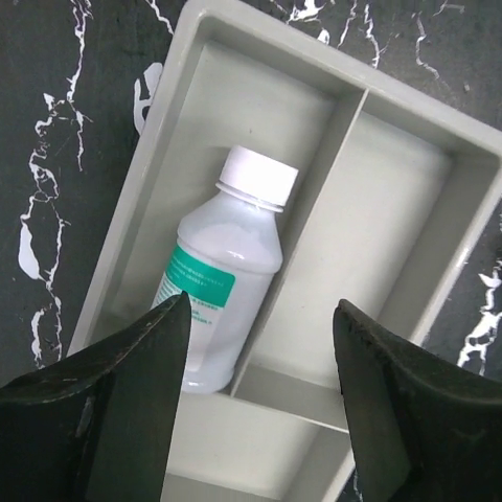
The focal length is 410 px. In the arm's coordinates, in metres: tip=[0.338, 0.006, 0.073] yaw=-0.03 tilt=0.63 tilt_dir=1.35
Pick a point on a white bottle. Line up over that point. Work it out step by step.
White bottle: pixel (226, 258)
Going straight down, the gripper lands at: (255, 293)
Error right in the picture: about -0.011 m
Error up in the picture: about 0.016 m
Picture right, in the arm's axes = (cos(yaw), sin(yaw)) = (cos(-0.03), sin(-0.03)) = (1.000, -0.030)
Picture up, in the arm's axes = (-sin(yaw), cos(yaw)) = (0.030, 1.000)
Move = error right * picture right + error up * picture up = -0.011 * (1.000, -0.030) + 0.016 * (0.030, 1.000) = (-0.011, 0.016) m
New position = tip + move = (0.338, 0.006) + (-0.011, 0.016) = (0.327, 0.022) m
Distance to move = sqrt((-0.011)^2 + 0.016^2) = 0.019 m
Lined up before moving (within 0.02 m)? 0.019 < 0.02, so yes
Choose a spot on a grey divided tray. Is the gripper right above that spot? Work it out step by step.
Grey divided tray: pixel (403, 180)
Going straight down, the gripper lands at: (255, 293)
Error right in the picture: about 0.076 m
Error up in the picture: about 0.040 m
Picture right, in the arm's axes = (cos(yaw), sin(yaw)) = (cos(-0.03), sin(-0.03)) = (1.000, -0.030)
Picture up, in the arm's axes = (-sin(yaw), cos(yaw)) = (0.030, 1.000)
Move = error right * picture right + error up * picture up = 0.076 * (1.000, -0.030) + 0.040 * (0.030, 1.000) = (0.077, 0.038) m
New position = tip + move = (0.338, 0.006) + (0.077, 0.038) = (0.415, 0.044) m
Distance to move = sqrt(0.077^2 + 0.038^2) = 0.086 m
Lined up (within 0.02 m)? 0.086 >= 0.02, so no
